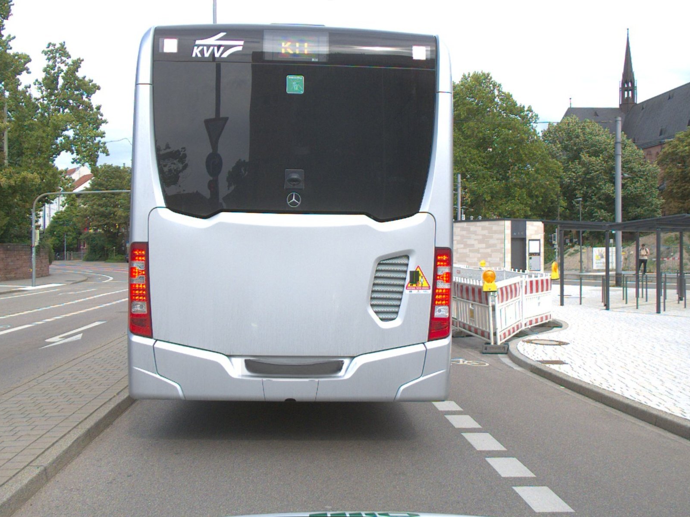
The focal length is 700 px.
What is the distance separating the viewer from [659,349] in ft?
37.7

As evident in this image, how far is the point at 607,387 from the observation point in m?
7.85

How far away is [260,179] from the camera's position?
5134mm

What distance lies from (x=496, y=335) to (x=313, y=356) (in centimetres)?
897

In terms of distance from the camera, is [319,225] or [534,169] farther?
[534,169]

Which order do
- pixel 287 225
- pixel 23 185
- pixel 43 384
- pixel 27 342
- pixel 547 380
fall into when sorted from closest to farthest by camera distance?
pixel 287 225 < pixel 43 384 < pixel 547 380 < pixel 27 342 < pixel 23 185

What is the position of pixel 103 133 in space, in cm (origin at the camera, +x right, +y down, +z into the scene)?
(-1579, -781, 4504)

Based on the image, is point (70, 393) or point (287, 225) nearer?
point (287, 225)

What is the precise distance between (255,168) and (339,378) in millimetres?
1612

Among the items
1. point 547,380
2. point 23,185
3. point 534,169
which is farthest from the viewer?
point 534,169

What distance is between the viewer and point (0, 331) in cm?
1528

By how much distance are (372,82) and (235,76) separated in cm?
101

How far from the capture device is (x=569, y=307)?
66.5 feet

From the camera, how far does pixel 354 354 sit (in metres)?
5.16

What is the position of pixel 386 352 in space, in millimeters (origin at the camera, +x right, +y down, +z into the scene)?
(306, 668, 5202)

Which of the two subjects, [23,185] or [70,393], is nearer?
[70,393]

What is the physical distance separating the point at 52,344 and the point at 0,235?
3350 cm

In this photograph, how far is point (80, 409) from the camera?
6.24 m

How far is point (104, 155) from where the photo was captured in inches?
1805

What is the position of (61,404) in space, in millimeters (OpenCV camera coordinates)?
(-2657, 1309, 6469)

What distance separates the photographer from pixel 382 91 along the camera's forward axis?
17.3 ft

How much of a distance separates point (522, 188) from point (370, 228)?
72.2 meters

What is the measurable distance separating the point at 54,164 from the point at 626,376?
1771 inches
